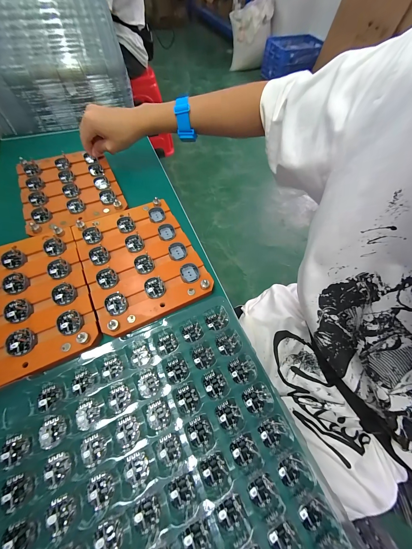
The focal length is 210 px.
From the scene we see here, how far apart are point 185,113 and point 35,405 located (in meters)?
0.42

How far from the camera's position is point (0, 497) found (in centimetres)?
17.9

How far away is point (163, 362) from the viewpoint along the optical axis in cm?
24.0

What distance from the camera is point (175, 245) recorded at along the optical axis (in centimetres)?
30.7

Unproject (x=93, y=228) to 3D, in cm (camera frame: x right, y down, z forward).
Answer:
(-16.9, -6.9, 31.3)

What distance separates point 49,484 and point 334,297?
0.36 meters

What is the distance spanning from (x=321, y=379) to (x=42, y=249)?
0.46 meters

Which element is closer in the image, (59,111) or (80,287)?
(80,287)

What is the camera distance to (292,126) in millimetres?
263

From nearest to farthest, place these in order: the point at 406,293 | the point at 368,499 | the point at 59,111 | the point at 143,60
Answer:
the point at 406,293
the point at 368,499
the point at 59,111
the point at 143,60

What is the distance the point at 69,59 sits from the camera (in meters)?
0.40

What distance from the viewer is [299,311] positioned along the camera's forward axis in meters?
0.37

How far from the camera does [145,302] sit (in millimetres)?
265

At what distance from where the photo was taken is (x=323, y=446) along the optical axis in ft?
0.93

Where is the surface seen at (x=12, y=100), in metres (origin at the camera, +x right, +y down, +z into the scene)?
(-0.376, -0.337, 0.406)

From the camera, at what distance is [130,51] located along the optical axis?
110.0cm

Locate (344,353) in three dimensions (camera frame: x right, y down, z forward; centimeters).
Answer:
(19.2, 11.0, 29.2)

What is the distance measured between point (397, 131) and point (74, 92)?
0.55 metres

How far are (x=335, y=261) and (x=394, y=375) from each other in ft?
0.49

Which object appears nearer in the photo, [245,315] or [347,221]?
[347,221]

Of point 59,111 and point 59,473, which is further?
point 59,111

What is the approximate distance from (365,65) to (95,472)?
0.46 metres

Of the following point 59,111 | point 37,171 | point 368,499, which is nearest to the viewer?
point 368,499
